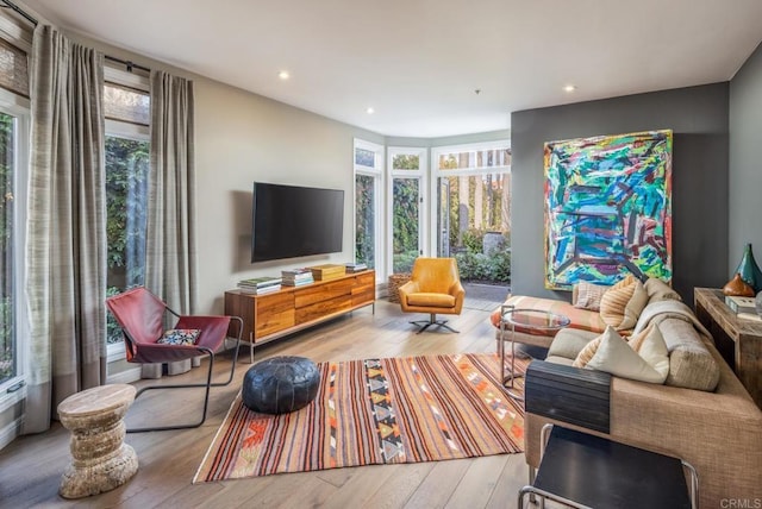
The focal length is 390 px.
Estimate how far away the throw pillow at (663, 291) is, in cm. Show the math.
Opposite edges: (647, 301), (682, 300)
Physical size ~ 30.4 cm
Apparent size = sqrt((682 - 647)**2 + (301 - 300)**2) = 35 px
Distance from the camera = focal length * physical size / apparent size = 390 * 30.4 / 35 = 338.7 cm
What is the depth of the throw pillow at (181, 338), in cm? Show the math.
Opposite edges: (160, 336), (198, 337)
Physical size ~ 30.4 cm
Apparent size = sqrt((198 - 160)**2 + (337 - 336)**2) = 38 px
Distance from the camera = focal length * physical size / apparent size = 390 * 30.4 / 38 = 312.0 cm
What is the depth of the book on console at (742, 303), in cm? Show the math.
Opposite edges: (725, 303), (755, 305)
Physical size ~ 19.8 cm
Apparent size = sqrt((755 - 725)**2 + (305 - 303)**2) = 30 px
Distance from the camera = focal length * physical size / apparent size = 390 * 19.8 / 30 = 257.4 cm
